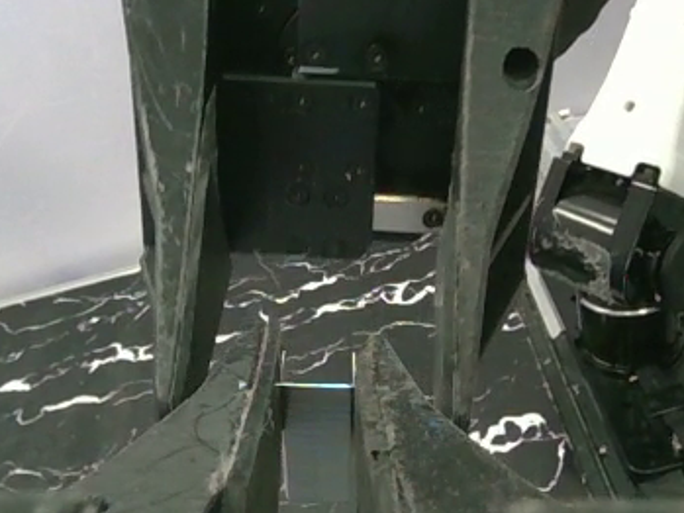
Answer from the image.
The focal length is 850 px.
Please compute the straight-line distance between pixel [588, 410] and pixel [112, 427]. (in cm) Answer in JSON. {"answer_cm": 33.9}
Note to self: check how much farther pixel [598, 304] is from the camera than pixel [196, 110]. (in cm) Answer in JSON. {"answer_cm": 32.4}
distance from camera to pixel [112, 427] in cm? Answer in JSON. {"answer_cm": 62.6}
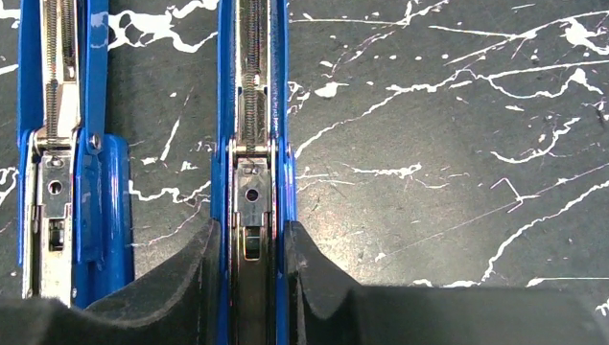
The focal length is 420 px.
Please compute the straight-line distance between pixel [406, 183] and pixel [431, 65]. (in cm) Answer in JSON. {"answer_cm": 5.0}
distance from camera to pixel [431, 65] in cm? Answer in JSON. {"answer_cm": 17.6}
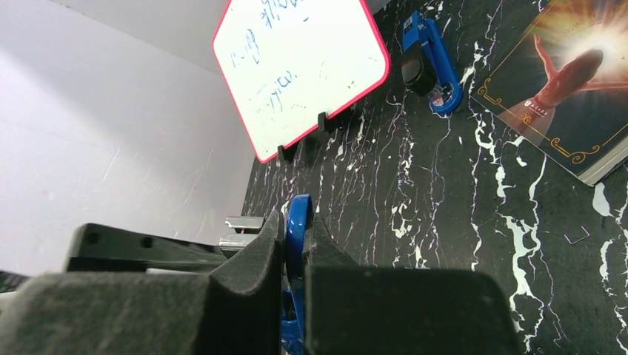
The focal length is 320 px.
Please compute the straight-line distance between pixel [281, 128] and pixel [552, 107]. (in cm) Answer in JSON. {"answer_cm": 43.5}
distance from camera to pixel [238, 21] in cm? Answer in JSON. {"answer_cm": 59.8}
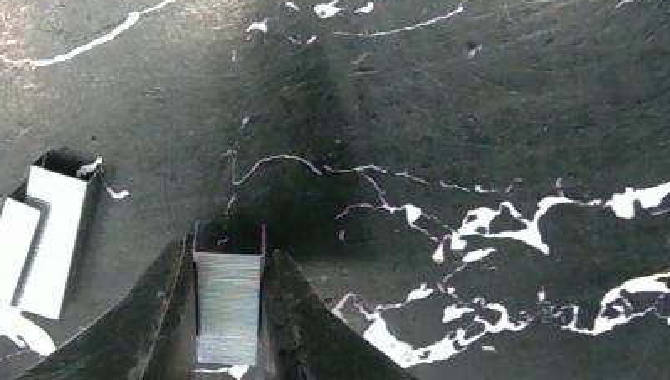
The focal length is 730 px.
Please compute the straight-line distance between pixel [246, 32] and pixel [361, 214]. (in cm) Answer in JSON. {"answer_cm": 4.4}
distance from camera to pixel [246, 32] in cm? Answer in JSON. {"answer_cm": 13.9}
